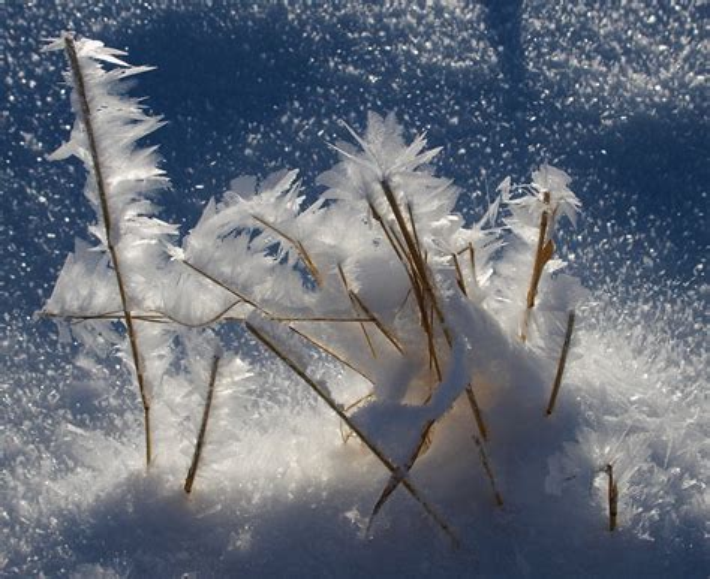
Input: What's the z-distance of the straw-colored stem @ (110, 238) from the camera?
Output: From where the picture was taken, the straw-colored stem @ (110, 238) is about 27.6 inches away.
Input: Sanity check: how long is the frost-covered stalk @ (113, 199) really?
Output: Judging from the image, the frost-covered stalk @ (113, 199) is about 7.8 inches long.
Input: depth of the frost-covered stalk @ (113, 199)
Output: From the lens, the frost-covered stalk @ (113, 199) is about 27.6 inches away.
Input: Please, the length of the straw-colored stem @ (110, 238)?
Output: Taking its longest dimension, the straw-colored stem @ (110, 238) measures about 7.8 inches.
